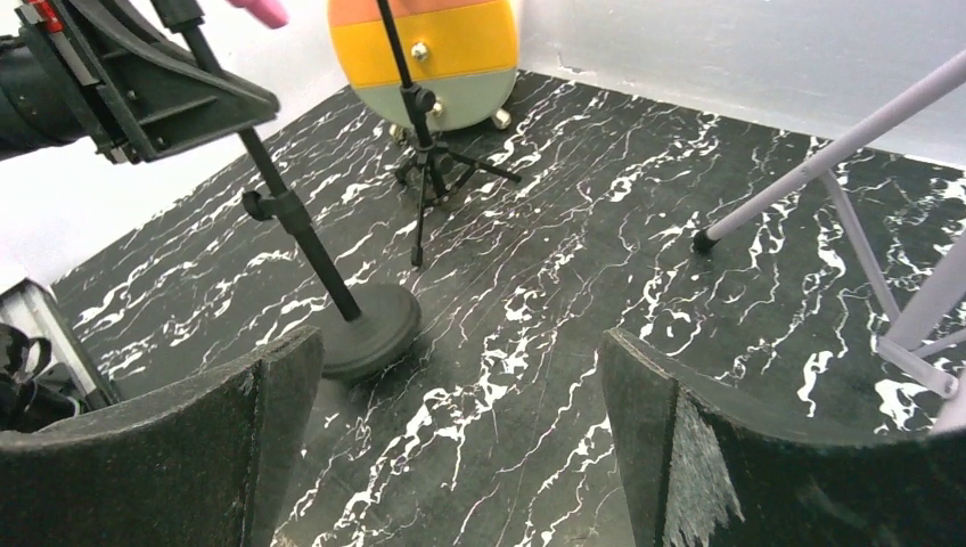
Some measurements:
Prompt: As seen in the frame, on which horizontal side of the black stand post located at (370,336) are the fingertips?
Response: right

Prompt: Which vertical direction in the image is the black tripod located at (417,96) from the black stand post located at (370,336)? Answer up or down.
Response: up

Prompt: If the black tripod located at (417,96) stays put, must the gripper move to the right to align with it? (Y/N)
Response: N.

